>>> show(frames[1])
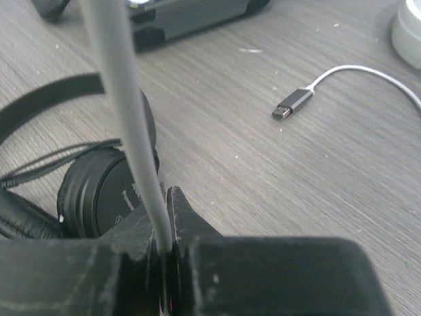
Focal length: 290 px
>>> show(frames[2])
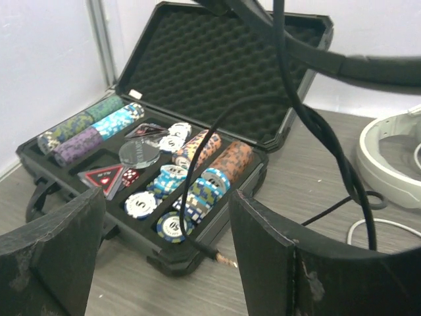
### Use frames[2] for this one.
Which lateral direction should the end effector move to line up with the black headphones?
Right

